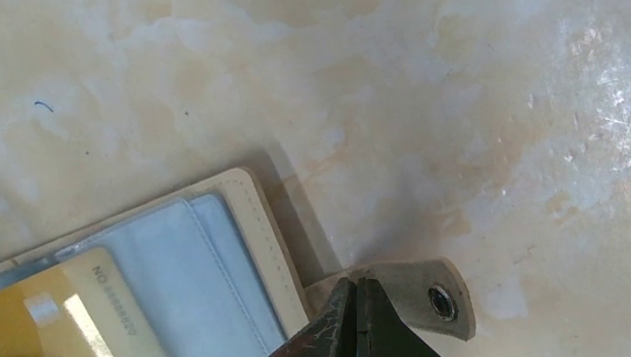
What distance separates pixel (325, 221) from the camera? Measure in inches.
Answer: About 5.8in.
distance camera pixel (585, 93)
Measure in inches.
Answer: About 4.6in.
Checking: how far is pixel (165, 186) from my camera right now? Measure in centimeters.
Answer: About 16.2cm.
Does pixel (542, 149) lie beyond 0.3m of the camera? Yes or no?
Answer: No.
